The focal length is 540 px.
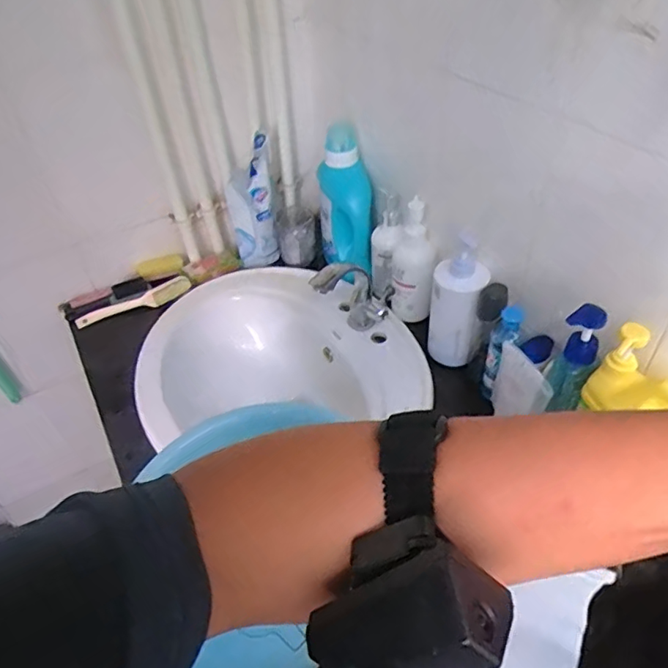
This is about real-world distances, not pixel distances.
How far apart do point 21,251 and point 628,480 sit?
115.4 cm

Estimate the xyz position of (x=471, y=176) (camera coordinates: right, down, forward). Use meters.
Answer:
(0.207, -0.237, 0.821)

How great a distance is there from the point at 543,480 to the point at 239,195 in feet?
3.043

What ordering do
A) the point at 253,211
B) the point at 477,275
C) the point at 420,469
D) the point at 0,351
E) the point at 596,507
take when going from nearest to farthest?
the point at 596,507 < the point at 420,469 < the point at 477,275 < the point at 253,211 < the point at 0,351

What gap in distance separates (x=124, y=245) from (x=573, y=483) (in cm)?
107.5

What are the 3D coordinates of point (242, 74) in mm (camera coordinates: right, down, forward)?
(-160, -454, 952)

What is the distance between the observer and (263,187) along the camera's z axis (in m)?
1.041

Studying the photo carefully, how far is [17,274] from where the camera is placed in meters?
1.106

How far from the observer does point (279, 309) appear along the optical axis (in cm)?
101.5

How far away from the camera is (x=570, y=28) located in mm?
556

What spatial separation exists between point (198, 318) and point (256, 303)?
0.109m

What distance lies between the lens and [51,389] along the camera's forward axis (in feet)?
3.977

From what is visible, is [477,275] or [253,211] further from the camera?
[253,211]

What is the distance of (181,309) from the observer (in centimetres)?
101.2

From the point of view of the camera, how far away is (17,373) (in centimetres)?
118.6

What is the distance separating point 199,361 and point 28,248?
17.61 inches

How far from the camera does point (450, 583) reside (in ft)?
0.549

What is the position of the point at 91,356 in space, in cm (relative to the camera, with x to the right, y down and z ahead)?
(-42.4, 3.9, 95.0)

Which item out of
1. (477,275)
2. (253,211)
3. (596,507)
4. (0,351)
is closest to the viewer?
(596,507)

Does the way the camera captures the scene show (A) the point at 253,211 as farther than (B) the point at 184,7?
Yes

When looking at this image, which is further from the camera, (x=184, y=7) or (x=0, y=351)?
(x=0, y=351)

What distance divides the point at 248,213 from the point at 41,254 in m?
0.441

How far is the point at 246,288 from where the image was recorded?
1047mm
